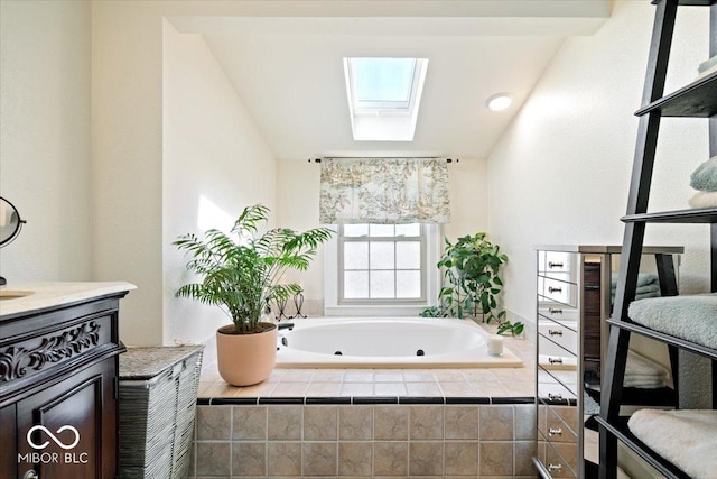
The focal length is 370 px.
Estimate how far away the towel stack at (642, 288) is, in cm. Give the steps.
Endpoints: (611, 289), (659, 287)
Physical span ≈ 16.0 cm
Apparent span = √((659 - 611)² + (289 - 287)²) = 48 px
Depth = focal length · physical span / apparent span = 370 · 16.0 / 48 = 123.3 cm
